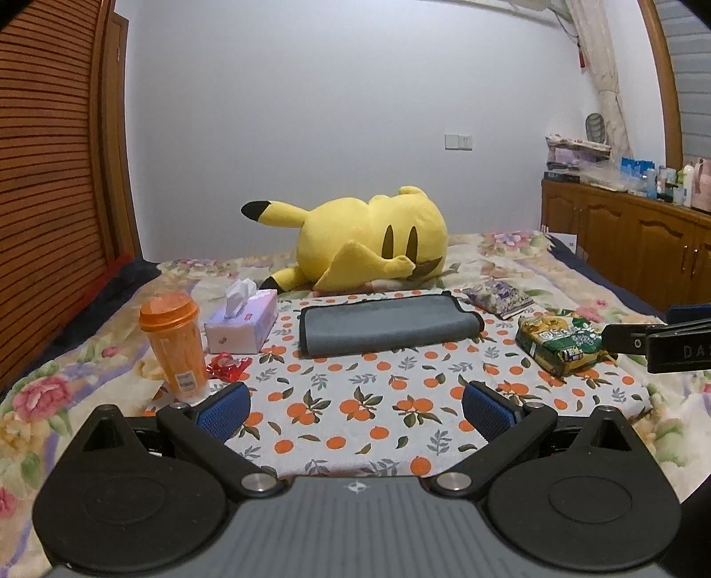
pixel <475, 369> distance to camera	444 millimeters
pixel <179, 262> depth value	1017 millimeters
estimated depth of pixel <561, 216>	1659 millimeters
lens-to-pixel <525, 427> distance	81 millimeters
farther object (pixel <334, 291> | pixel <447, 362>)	Pixel <334, 291>
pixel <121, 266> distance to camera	800 millimeters
